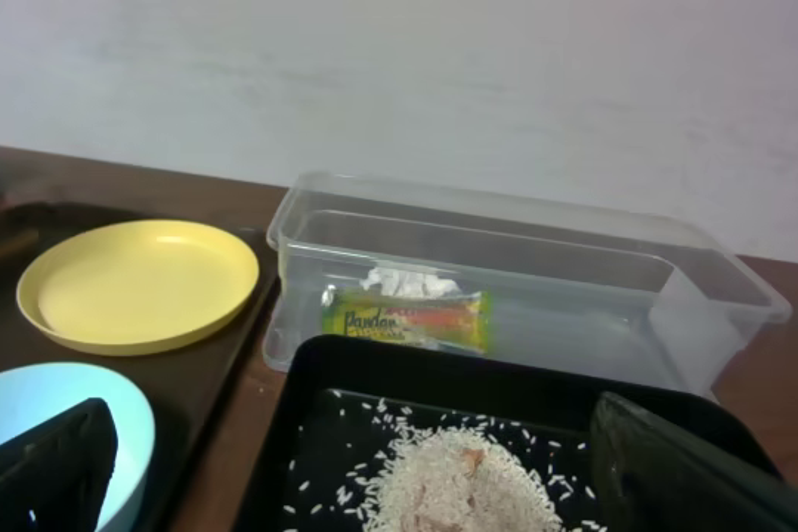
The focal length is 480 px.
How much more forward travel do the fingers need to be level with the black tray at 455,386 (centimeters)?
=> 17.5 centimeters
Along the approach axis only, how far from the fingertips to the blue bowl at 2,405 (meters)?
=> 0.123 meters
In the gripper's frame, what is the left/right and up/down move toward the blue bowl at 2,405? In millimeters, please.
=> 179 millimeters to the left, 100 millimeters down
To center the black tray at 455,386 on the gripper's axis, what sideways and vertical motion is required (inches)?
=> 2.8 inches to the right, 5.0 inches down
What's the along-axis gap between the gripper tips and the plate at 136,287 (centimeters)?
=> 28.3 centimeters
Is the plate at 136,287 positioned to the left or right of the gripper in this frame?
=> left
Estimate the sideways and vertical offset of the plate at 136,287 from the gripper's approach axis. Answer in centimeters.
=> 17.3 centimeters to the left, 11.3 centimeters down
